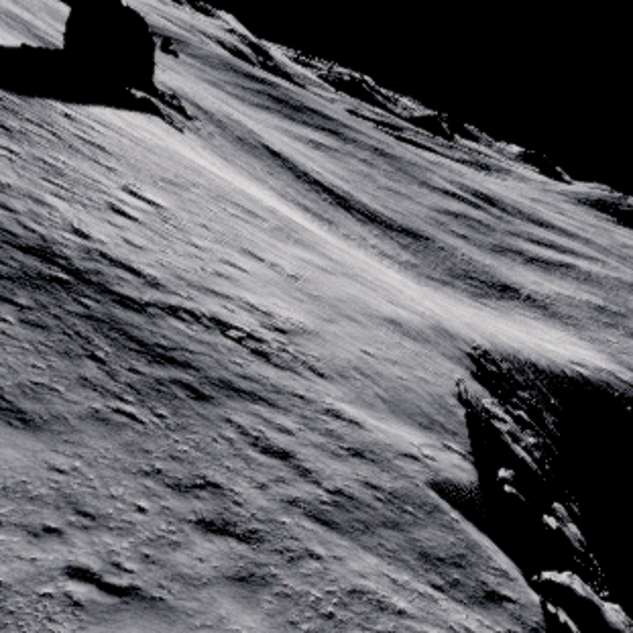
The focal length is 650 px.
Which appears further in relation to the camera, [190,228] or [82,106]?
[82,106]

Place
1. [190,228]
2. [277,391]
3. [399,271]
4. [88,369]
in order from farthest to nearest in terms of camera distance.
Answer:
1. [399,271]
2. [190,228]
3. [277,391]
4. [88,369]

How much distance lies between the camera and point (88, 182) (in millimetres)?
23731

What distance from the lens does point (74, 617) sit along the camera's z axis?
7795 mm

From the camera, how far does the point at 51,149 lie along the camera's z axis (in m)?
25.4

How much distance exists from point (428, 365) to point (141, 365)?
38.4ft

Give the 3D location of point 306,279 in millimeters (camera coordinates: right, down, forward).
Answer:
(-307, -1254, 25351)

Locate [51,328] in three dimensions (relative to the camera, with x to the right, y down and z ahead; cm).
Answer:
(-537, 35, 1392)

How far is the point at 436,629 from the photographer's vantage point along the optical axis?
989 centimetres

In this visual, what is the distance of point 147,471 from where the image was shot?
10893 mm

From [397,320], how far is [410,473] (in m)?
13.1

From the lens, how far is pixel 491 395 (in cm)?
2463

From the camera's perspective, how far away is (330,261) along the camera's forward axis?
32112 millimetres

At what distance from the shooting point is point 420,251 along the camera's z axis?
77.3m

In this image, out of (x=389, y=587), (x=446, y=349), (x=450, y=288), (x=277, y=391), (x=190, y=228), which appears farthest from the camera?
(x=450, y=288)

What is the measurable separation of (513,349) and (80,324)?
32854mm

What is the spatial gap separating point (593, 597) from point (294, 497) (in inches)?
252

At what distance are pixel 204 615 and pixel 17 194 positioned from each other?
15.0 m

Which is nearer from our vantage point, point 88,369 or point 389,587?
point 389,587

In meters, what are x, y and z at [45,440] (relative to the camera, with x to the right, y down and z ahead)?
(-4.32, 2.05, 10.66)

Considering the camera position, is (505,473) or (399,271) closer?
(505,473)

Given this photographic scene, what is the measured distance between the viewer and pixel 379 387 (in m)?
18.5

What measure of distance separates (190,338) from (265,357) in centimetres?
199
